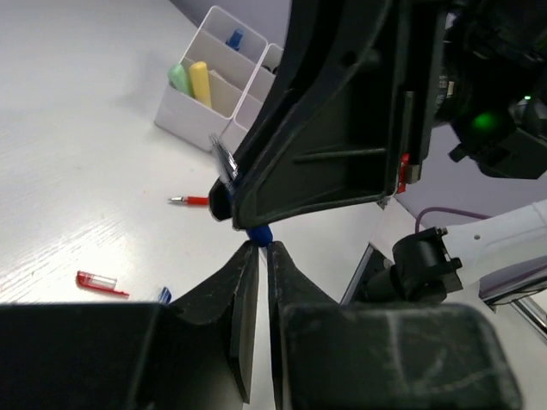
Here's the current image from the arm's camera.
> Distance from the point at (84, 137) to the point at (181, 172) (millimeters)? Use a full sentence.
The distance from the point at (181, 172) to the point at (84, 137) is 121 millimetres.
> Distance of the point at (481, 132) from the lens (millimeters)? Use a full sentence.
From where the picture was taken, the point at (481, 132) is about 228 millimetres away.
> Can you measure the point at (251, 52) to the point at (230, 209) (millimeters)? Use a full sentence.
The segment joining the point at (251, 52) and the point at (230, 209) has a length of 453 millimetres.
> Tell me how far into the scene the point at (251, 52) sits, measured from the camera. Give it in millimeters. Tell me briefly.
The camera depth at the point at (251, 52) is 523 millimetres.
> Say the depth of the point at (391, 145). Give it in millimeters. Use a full sentence.
Measured from the camera, the point at (391, 145) is 156 millimetres away.
> Report the point-to-point distance between the point at (481, 132) and the point at (391, 145). Give it in millimeters. Use a full sentence.
Going straight from the point at (481, 132) to the point at (391, 145) covers 115 millimetres.
> Looking at this photo, is the point at (181, 172) farther from the camera than the point at (230, 209)? Write 1 for yes and 0 for no.
1
> Estimate the camera's range to the point at (494, 265). Give it in millimeters. Use a full sentence.
The distance between the camera and the point at (494, 265) comes out to 387 millimetres.
